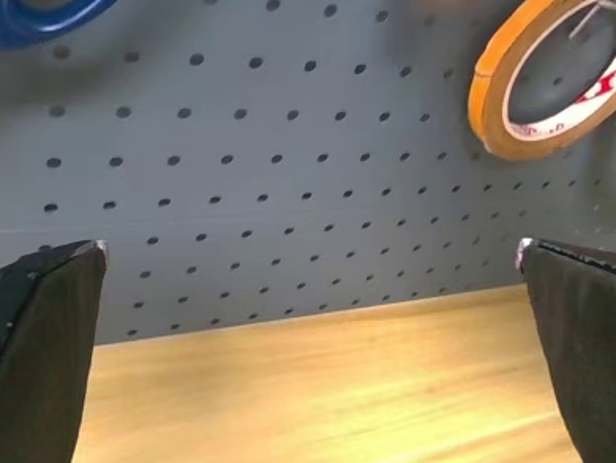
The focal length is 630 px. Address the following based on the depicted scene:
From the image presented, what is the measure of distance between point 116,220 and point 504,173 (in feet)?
0.699

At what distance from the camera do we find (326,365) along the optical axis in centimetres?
36.8

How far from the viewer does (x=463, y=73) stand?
0.926 ft

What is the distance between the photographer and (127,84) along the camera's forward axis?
22.0 cm

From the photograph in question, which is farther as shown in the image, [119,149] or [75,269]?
[119,149]

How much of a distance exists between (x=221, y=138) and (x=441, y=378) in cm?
21.7

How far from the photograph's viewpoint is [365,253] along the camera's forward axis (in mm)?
365

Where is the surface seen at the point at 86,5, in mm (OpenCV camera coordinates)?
(-58, -59, 157)

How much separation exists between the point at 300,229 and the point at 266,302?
0.194ft

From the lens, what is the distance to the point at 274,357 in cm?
36.1

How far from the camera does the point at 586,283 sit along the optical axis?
90 millimetres

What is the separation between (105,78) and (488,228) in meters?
0.262

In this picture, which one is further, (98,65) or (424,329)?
(424,329)

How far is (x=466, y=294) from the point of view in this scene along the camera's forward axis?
44.7 centimetres

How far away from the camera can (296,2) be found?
223 mm

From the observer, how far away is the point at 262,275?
343mm

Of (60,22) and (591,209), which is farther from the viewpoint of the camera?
(591,209)

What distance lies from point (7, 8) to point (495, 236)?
0.325 meters

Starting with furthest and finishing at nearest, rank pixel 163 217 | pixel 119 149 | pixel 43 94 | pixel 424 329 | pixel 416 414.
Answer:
pixel 424 329
pixel 416 414
pixel 163 217
pixel 119 149
pixel 43 94

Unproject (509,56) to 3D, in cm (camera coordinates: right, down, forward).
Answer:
(8.5, -7.5, 26.8)

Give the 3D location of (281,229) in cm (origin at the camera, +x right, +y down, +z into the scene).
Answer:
(-1.4, -0.1, 32.0)

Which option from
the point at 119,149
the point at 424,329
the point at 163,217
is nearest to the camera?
the point at 119,149

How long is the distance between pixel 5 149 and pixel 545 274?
0.192 m
